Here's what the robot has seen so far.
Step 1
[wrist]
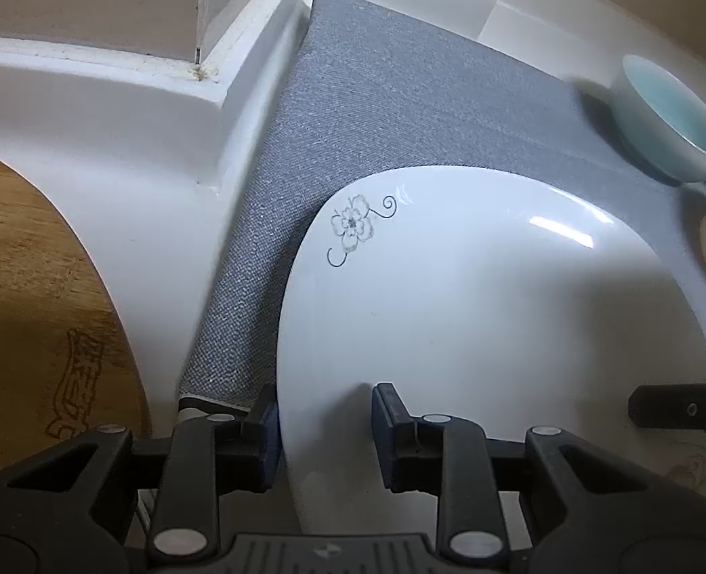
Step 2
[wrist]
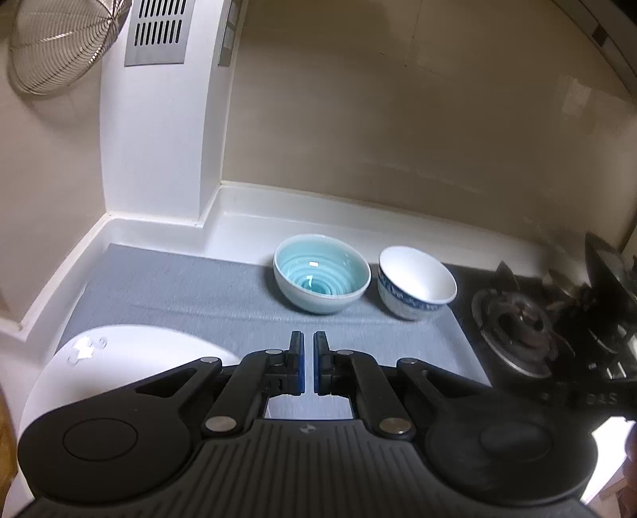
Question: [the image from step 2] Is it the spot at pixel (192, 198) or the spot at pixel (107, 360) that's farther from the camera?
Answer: The spot at pixel (192, 198) lies farther out.

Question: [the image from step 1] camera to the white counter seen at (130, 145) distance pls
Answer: Estimated at 200 mm.

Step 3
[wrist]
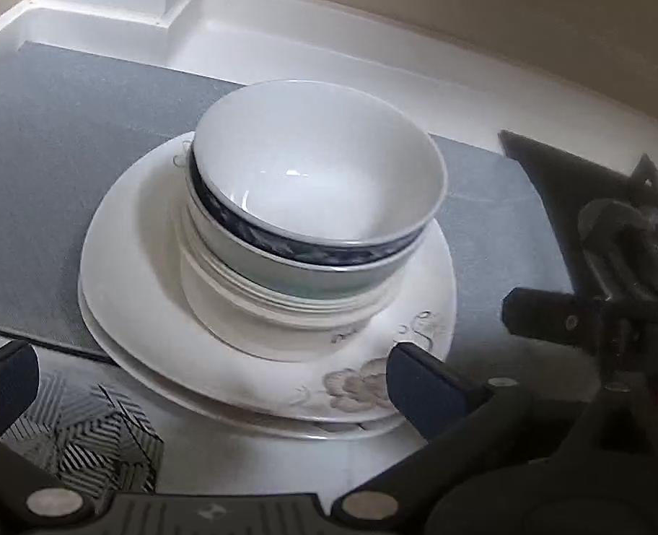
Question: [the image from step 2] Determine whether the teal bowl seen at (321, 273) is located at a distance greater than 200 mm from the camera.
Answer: Yes

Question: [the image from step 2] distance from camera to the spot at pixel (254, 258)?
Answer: It's about 432 mm away.

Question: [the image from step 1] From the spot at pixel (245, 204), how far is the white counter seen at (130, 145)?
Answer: Somewhere around 59 mm.

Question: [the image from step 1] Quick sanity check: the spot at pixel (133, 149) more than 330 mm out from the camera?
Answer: No

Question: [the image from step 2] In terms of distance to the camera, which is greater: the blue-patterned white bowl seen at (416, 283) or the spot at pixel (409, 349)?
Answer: The blue-patterned white bowl seen at (416, 283) is deeper.

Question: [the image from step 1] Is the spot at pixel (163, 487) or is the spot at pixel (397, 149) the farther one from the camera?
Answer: The spot at pixel (397, 149) is farther.

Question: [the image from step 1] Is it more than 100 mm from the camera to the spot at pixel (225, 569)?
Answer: No

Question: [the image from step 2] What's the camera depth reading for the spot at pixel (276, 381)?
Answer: Roughly 98 mm from the viewpoint.

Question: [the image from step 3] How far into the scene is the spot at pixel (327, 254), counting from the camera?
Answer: The depth is 210 mm.

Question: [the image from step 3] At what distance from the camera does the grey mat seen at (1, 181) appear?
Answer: The depth is 319 mm.

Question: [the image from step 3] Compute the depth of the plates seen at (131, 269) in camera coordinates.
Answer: 272 mm or so.

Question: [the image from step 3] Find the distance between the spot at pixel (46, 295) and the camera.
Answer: Roughly 283 mm from the viewpoint.

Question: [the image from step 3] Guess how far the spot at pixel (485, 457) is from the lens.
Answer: About 80 mm.

